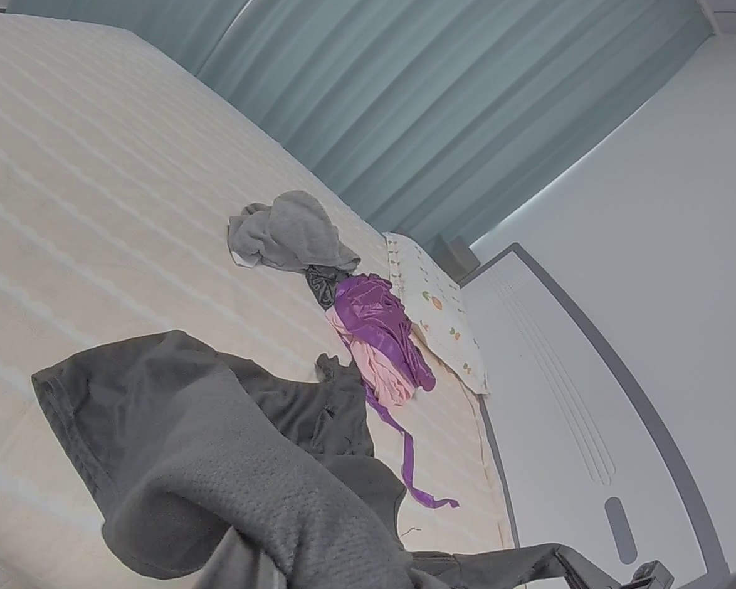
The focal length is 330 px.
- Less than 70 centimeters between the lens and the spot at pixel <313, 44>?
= no
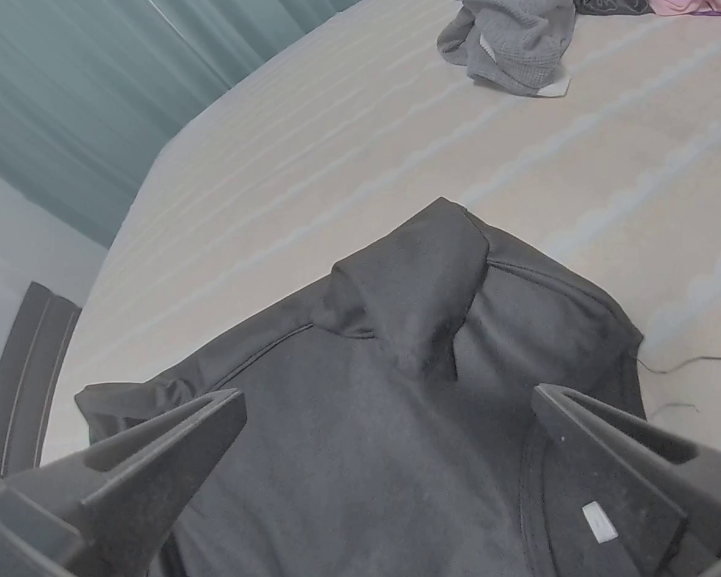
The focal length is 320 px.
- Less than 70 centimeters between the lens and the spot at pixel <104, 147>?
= no
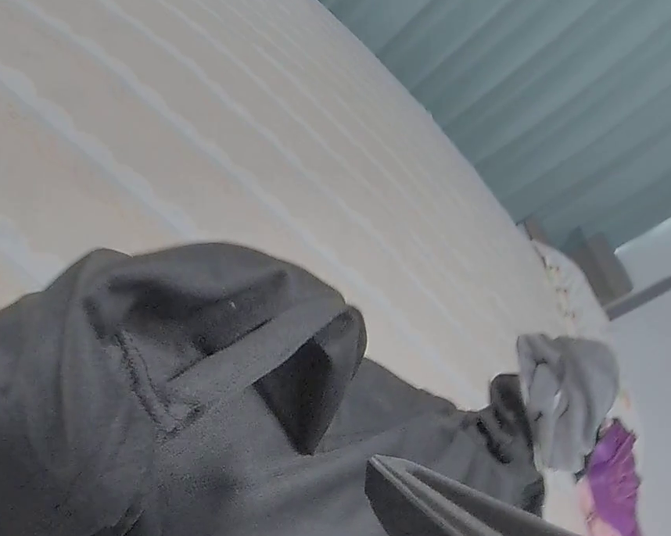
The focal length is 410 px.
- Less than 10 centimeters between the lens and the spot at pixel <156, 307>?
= no
